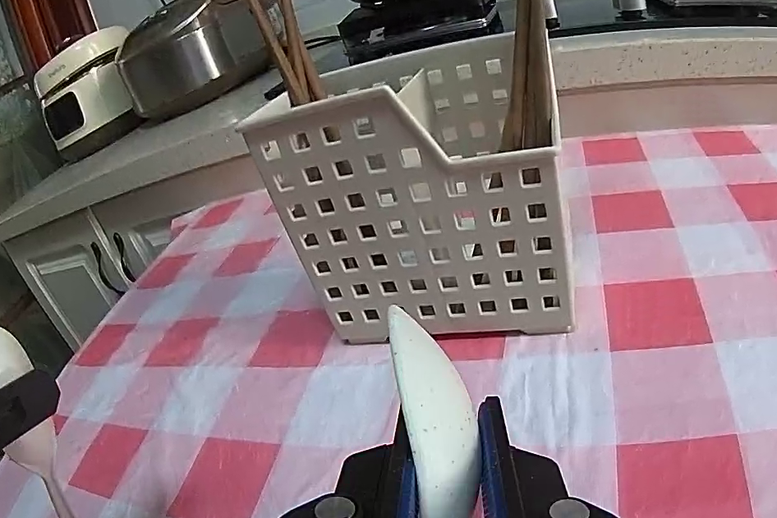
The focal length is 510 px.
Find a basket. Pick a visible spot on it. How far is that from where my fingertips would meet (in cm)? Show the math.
Where the fingertips would meet: at (449, 430), depth ≈ 12.9 cm
Basket: at (393, 190), depth ≈ 23.8 cm
Forward = object depth - fingertip depth = 23.8 - 12.9 = 10.9 cm
Right of the fingertips ≈ -2.6 cm
Down from the fingertips ≈ -8.4 cm
Straight-line distance = √(forward² + right² + down²) = √(10.9² + (-2.6)² + (-8.4)²) = 14.0 cm
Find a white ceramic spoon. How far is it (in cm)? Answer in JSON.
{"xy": [33, 453], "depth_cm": 14.4}
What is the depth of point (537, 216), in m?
0.23
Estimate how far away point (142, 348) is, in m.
0.37
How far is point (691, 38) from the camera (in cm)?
39.6
